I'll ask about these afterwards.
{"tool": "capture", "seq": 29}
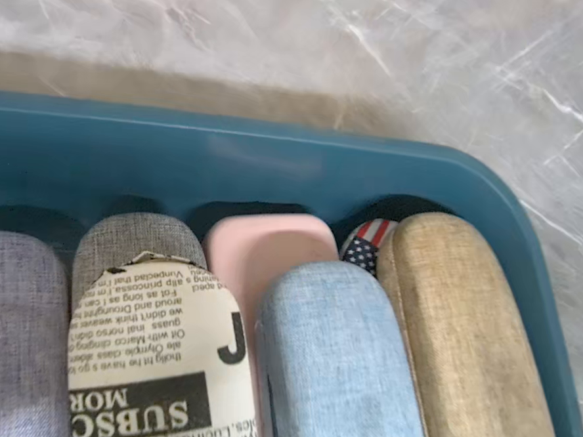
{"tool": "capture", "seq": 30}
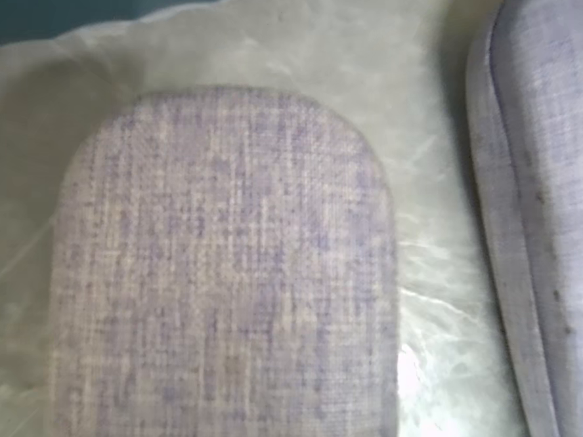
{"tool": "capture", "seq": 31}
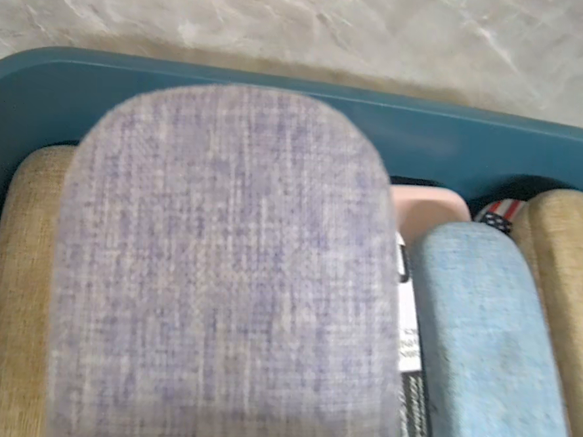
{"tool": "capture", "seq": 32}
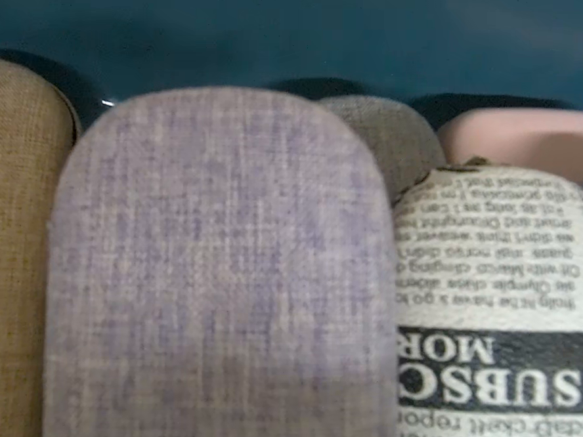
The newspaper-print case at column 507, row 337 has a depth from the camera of 10 cm.
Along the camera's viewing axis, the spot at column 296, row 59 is 15 cm out.
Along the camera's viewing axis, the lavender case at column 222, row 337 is 7 cm out.
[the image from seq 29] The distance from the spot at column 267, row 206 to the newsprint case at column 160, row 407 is 12 cm.
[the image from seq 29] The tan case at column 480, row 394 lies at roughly 19 cm from the camera.
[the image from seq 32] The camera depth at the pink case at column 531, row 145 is 17 cm.
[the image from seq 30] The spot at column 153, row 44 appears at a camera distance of 13 cm.
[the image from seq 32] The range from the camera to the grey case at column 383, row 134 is 15 cm.
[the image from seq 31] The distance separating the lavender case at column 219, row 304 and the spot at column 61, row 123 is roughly 18 cm.
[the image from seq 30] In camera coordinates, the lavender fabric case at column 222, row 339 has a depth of 6 cm.
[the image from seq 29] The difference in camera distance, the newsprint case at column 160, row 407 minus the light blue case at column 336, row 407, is -4 cm.
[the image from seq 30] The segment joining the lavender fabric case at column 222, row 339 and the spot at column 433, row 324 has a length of 11 cm.
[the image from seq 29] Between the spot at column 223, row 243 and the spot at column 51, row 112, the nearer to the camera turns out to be the spot at column 51, row 112.
